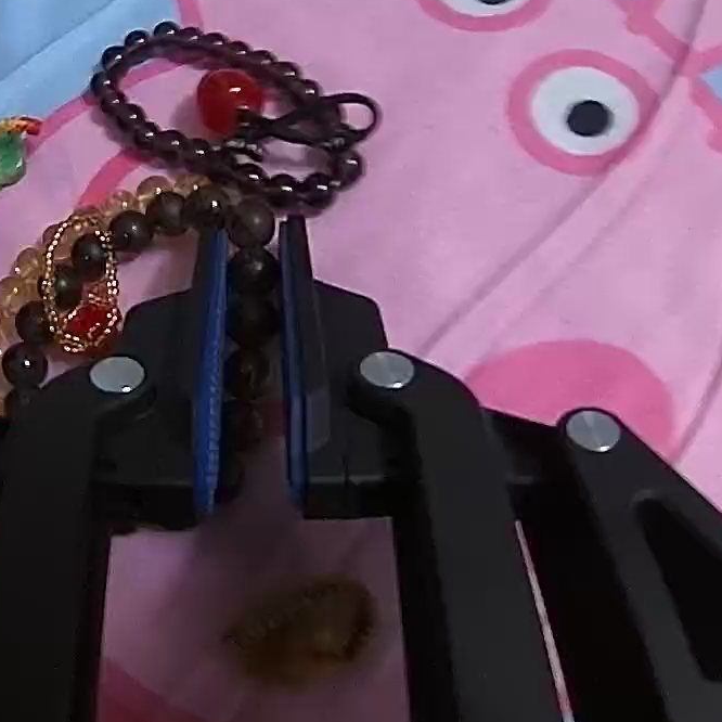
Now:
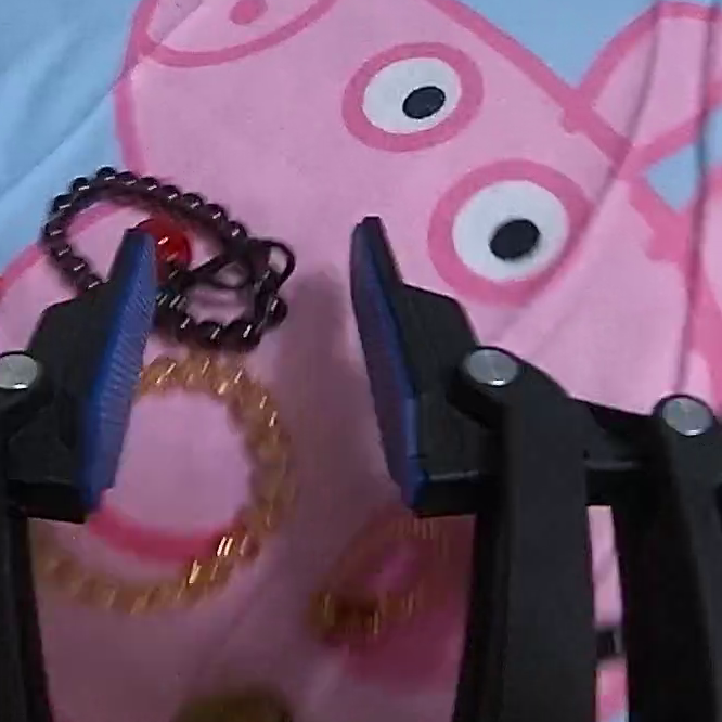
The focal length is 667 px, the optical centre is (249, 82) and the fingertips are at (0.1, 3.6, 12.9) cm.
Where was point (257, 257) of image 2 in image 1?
[334, 115]
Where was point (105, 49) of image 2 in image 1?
out of view
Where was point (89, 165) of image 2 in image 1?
[146, 19]
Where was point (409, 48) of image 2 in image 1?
out of view
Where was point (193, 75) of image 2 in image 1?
out of view
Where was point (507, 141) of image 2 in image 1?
[577, 34]
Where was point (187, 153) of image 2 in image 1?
[254, 15]
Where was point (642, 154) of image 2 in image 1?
[700, 59]
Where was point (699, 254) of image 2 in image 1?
out of view
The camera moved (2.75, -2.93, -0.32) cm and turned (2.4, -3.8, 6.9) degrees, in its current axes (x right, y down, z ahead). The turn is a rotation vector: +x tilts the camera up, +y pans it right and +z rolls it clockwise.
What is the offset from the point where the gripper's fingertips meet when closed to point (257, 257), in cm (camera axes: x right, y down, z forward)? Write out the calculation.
Same point in image 1: (334, 115)
Lens distortion: small
With the camera's turn undone = (334, 115) rotated by (-2.4, 3.8, -6.9) degrees = (385, 130)
Parallax in x = 385 - 257 = 128 px
Pixels from centre = 385 - 249 = 136 px
Depth = (focal length * move right - pixels from centre * move ahead) / parallax = (667 * 2.75 - 136 * (-0.32)) / 128 = (1834.25 - (-43.52)) / 128 = 1877.77 / 128 = 14.7 cm
Right of the camera = (x - centre x) * depth / focal length = (257 - 249) * 14.7 / 667 = 0.2 cm
Down from the camera = (y - centre y) * depth / focal length = (257 - 82) * 14.7 / 667 = 3.9 cm
Offset = (right, down, depth) - fingertips = (0.2, 3.9, 14.7) - (0.1, 3.6, 12.9) = (0.1, 0.3, 1.8) cm
Between the fingers? no
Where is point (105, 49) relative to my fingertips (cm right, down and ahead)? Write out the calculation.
Same point in image 1: out of view, so can't triangulate
Depth ~ 21.4 cm
Right of the camera = (x - centre x) * depth / focal length = (105 - 249) * 21.4 / 667 = -4.6 cm
Down from the camera = (y - centre y) * depth / focal length = (49 - 82) * 21.4 / 667 = -1.1 cm
Offset = (right, down, depth) - fingertips = (-4.6, -1.1, 21.4) - (0.1, 3.6, 12.9) = (-4.7, -4.7, 8.5) cm
Between the fingers? no
